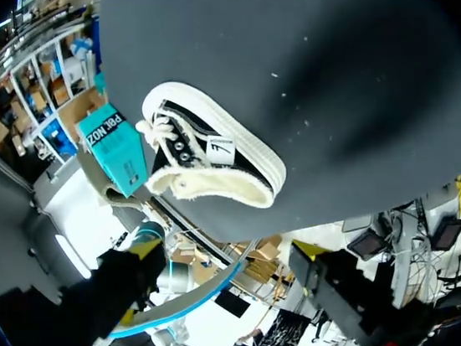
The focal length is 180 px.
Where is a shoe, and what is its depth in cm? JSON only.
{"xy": [208, 156], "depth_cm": 20.6}
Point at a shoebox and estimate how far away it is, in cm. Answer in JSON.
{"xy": [108, 135], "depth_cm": 45.5}
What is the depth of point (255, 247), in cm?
181.2
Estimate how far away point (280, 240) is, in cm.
196.4
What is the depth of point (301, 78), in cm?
13.9
